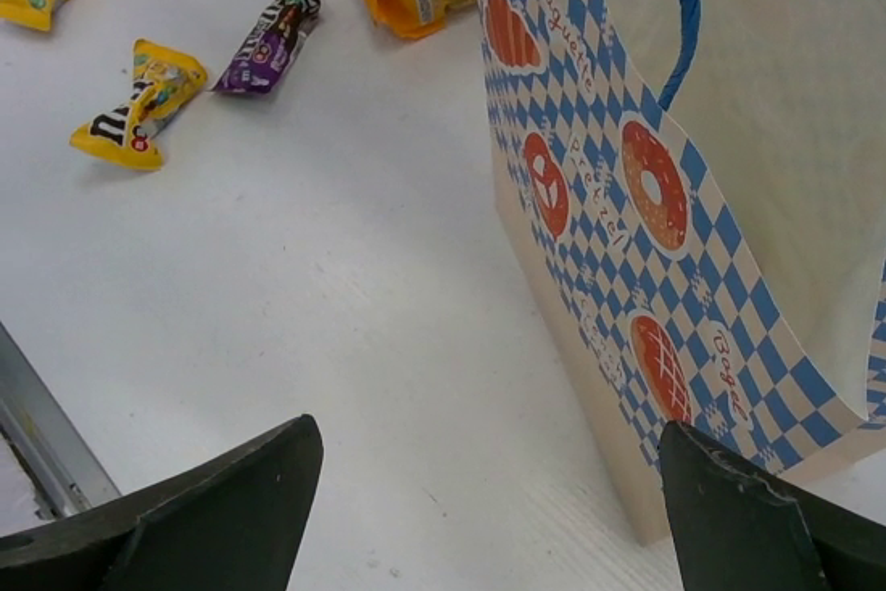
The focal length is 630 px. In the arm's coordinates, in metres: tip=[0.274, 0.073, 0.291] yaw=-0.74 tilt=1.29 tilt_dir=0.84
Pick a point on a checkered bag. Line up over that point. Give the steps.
Checkered bag: pixel (645, 243)
Spot straight below the gripper: (528, 559)
Error right in the picture ≈ 0.051 m
Error up in the picture ≈ 0.091 m
Picture right, in the arm's axes = (cos(yaw), sin(yaw)) = (cos(-0.74), sin(-0.74)) = (0.738, -0.674)
Picture up, in the arm's axes = (-sin(yaw), cos(yaw)) = (0.674, 0.738)
Move = error right × picture right + error up × picture up = 0.051 × (0.738, -0.674) + 0.091 × (0.674, 0.738) = (0.099, 0.033) m
New position = tip + move = (0.274, 0.073) + (0.099, 0.033) = (0.373, 0.106) m
Length of the move = √(0.099² + 0.033²) = 0.104 m
Already lined up (within 0.02 m)? 0.104 ≥ 0.02, so no
